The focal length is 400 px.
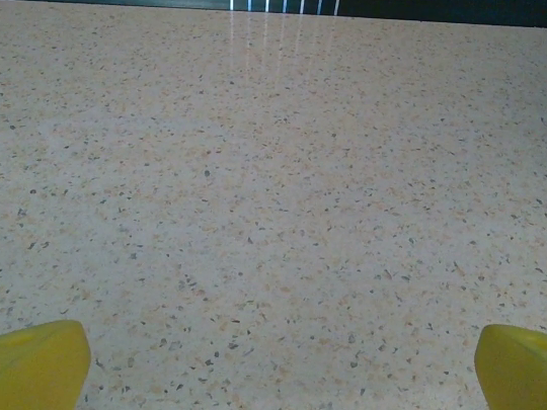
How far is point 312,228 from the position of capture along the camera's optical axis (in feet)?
0.724

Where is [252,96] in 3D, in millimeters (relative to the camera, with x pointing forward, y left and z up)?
(304, 16, 84)

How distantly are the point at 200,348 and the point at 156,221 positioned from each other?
0.077m

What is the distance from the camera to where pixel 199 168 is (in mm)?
246

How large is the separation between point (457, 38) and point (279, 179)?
29.0cm

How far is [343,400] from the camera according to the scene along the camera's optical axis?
0.529ft

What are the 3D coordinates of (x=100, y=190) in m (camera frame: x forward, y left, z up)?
(0.227, 0.100, 0.008)

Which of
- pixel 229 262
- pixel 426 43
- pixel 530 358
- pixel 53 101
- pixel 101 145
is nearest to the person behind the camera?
pixel 530 358

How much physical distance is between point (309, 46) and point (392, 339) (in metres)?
0.282

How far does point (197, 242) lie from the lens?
208 mm

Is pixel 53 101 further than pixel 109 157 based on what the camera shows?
Yes

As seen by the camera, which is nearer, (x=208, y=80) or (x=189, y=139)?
(x=189, y=139)

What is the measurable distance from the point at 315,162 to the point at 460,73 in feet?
0.638

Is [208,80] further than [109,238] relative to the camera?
Yes

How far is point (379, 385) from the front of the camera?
0.166 meters

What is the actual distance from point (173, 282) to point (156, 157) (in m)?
0.093

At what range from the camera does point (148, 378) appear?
0.530 feet

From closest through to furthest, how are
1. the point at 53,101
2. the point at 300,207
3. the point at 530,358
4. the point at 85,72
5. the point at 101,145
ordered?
the point at 530,358, the point at 300,207, the point at 101,145, the point at 53,101, the point at 85,72

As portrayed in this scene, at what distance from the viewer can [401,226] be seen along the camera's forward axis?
0.743 ft

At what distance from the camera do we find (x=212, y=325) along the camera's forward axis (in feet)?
0.586

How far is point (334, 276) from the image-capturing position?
201mm

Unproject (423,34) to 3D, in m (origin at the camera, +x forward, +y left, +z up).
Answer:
(0.404, -0.156, 0.177)

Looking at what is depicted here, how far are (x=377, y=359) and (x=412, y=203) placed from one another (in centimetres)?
10.3
